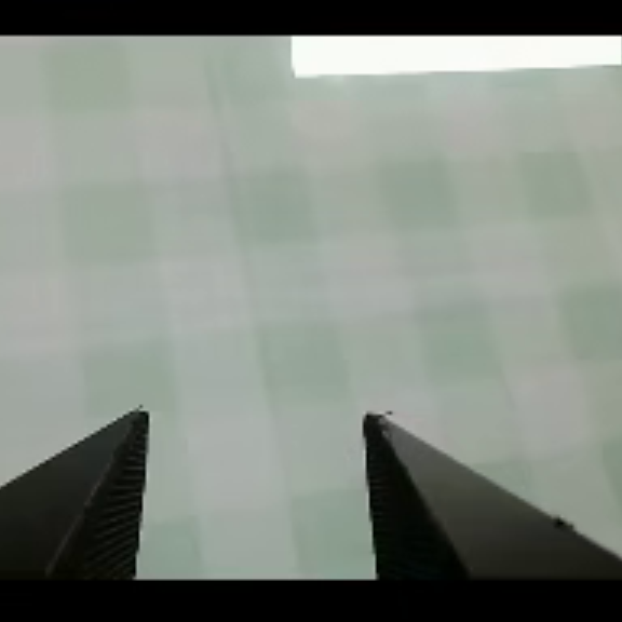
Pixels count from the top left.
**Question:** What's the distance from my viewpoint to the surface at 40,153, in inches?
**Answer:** That's 13.8 in.

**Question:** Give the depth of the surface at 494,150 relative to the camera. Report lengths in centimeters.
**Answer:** It's roughly 42.0 cm from the lens.

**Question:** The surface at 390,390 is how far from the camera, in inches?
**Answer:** I'd estimate 14.3 in.

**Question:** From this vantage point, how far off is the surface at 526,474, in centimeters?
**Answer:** 36.8 cm.

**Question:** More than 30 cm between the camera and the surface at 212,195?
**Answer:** yes

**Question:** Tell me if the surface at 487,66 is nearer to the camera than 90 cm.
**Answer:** yes

